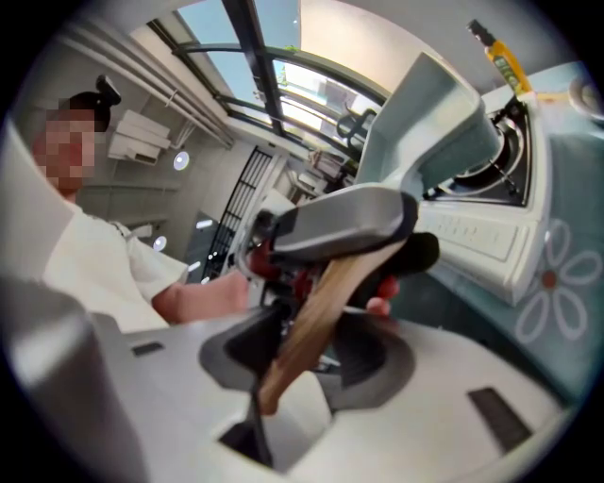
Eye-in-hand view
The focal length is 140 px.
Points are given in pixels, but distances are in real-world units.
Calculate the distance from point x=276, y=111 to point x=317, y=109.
It comes to 1.0 m.
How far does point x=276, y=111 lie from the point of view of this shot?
Close to 2.3 m.
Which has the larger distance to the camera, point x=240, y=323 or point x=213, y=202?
It would be point x=213, y=202.
